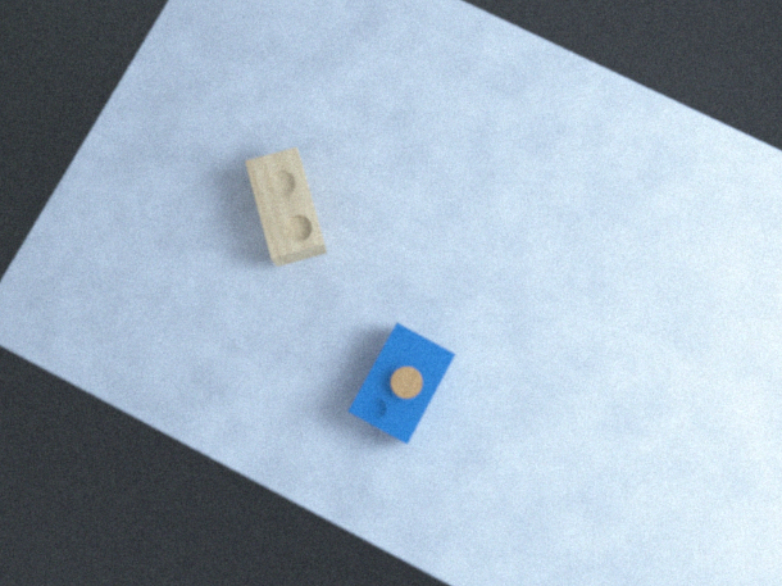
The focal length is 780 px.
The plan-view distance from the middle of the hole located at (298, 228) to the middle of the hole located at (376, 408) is 25 cm.
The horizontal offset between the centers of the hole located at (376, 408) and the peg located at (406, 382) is 5 cm.
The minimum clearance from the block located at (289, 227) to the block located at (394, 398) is 14 cm.
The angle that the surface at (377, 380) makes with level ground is 0°.
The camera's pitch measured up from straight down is 9°.
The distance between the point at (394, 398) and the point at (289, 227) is 26 cm.
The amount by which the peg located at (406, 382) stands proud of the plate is 1 cm.
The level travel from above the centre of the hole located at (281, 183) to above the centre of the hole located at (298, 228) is 6 cm.
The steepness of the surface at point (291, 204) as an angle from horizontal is 0°.
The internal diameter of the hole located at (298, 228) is 3 cm.
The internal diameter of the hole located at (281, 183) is 3 cm.
